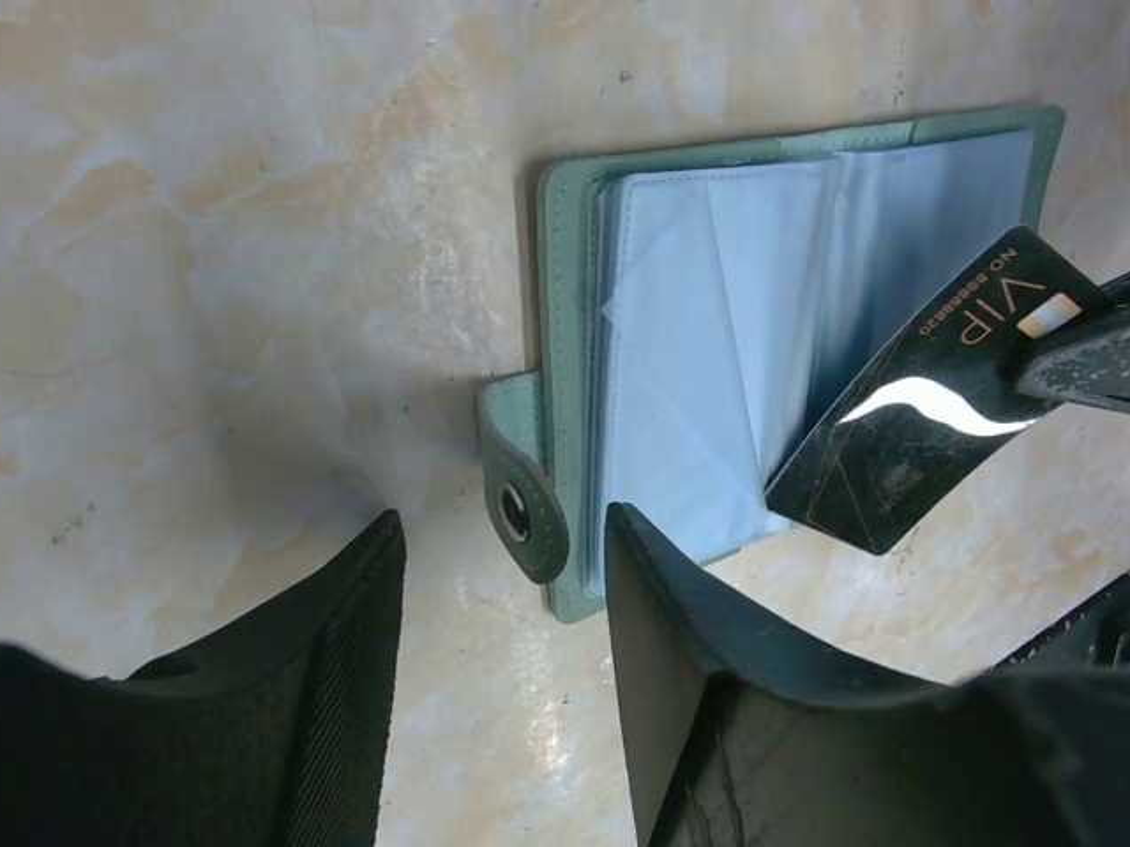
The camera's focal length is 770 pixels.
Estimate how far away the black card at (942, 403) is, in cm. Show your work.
Real size ≈ 8.4 cm
Edges: (817, 529), (1076, 270)
Apparent size = sqrt((1076 - 817)^2 + (529 - 270)^2) = 366 px
Depth = focal length * real size / apparent size = 770 * 8.4 / 366 = 17.7 cm
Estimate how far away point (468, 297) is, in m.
0.144
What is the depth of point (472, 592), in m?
0.168
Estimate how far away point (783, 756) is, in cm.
5.5
